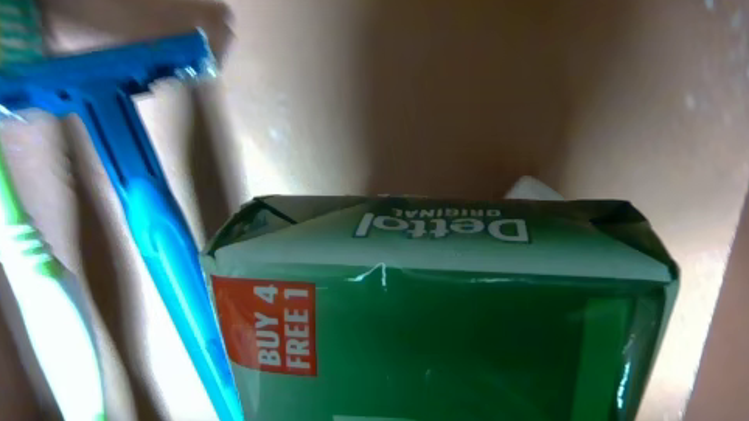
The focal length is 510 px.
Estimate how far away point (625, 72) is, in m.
0.108
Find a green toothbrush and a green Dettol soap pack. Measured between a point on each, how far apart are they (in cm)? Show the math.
Green toothbrush: pixel (28, 257), depth ≈ 10.1 cm
Green Dettol soap pack: pixel (440, 382), depth ≈ 5.8 cm
Difference across the image ≈ 8.4 cm
Depth difference = 10.1 - 5.8 = 4.3 cm
Distance = √(difference across the image² + depth difference²) = √(8.4² + 4.3²) = 9.4 cm
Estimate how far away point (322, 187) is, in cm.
11.7
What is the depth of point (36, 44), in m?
0.098
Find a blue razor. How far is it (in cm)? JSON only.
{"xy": [146, 210], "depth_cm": 9.3}
